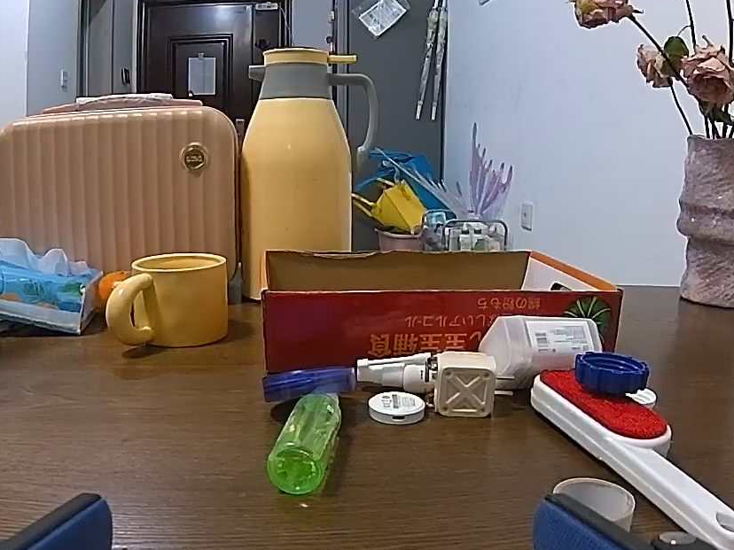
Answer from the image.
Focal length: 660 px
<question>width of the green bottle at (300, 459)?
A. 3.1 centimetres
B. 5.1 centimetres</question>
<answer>A</answer>
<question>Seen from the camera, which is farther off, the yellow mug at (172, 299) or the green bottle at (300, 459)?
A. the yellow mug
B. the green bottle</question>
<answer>A</answer>
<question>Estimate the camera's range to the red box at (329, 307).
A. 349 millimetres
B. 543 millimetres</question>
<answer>B</answer>
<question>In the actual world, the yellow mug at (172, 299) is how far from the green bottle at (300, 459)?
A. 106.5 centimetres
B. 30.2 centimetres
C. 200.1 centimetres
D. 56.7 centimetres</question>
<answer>B</answer>
